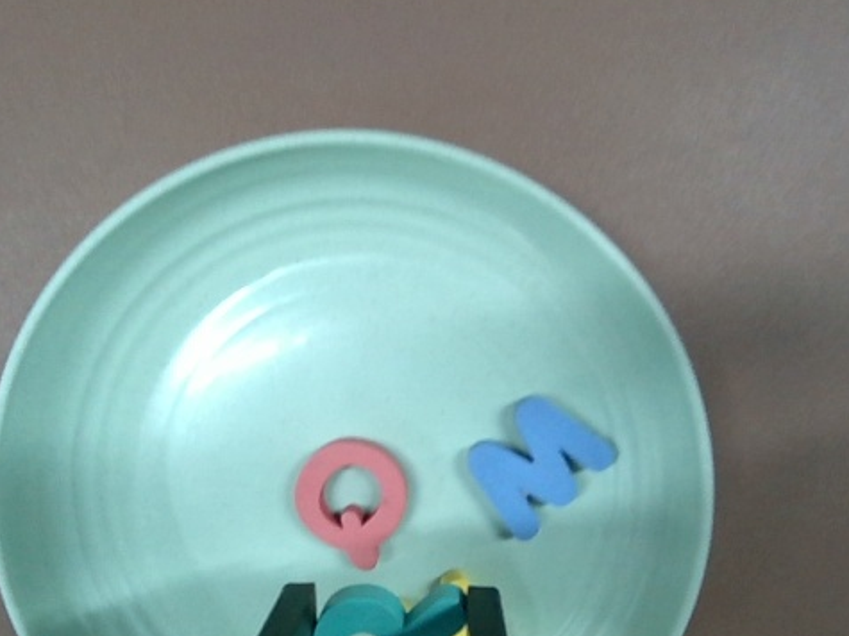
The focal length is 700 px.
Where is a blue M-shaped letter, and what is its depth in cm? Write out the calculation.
Pixel: (517, 479)
Edge pixels: (492, 500), (578, 422)
Size in pixels = √((578 - 492)² + (500 - 422)²) = 116 px
Actual size ≈ 3.4 cm
Distance from the camera = focal length · actual size / size in pixels = 700 · 3.4 / 116 = 20.5 cm
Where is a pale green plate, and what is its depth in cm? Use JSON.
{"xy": [310, 288], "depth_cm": 20.6}
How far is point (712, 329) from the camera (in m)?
0.213
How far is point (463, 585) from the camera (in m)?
0.214
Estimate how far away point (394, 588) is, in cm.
21.6
